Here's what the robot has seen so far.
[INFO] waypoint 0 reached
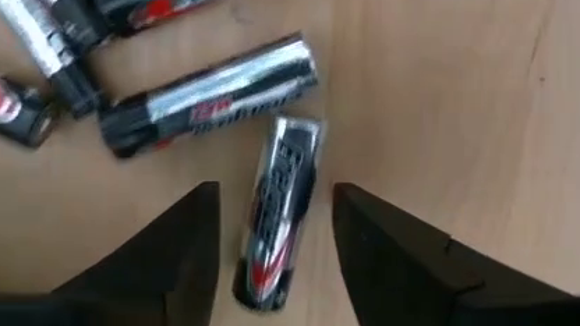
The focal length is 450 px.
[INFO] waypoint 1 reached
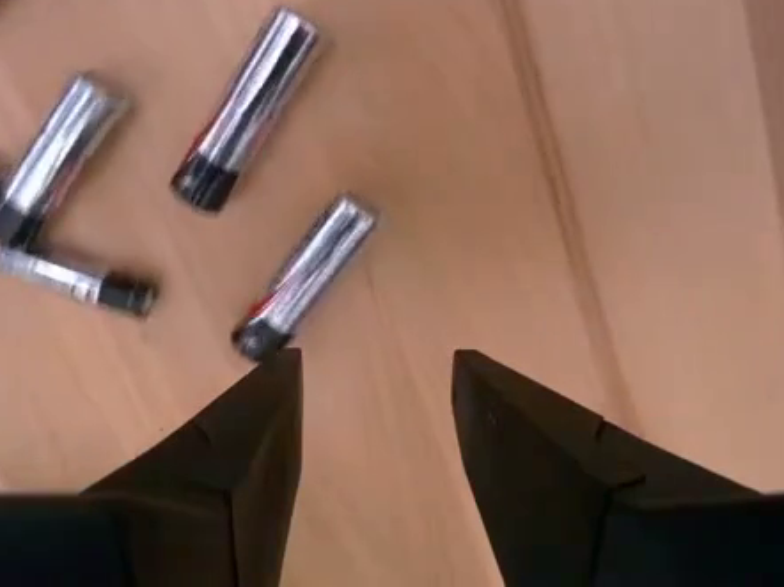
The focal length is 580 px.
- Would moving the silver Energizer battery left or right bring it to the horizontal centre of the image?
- Right.
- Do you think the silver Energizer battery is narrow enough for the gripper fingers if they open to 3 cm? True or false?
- True.
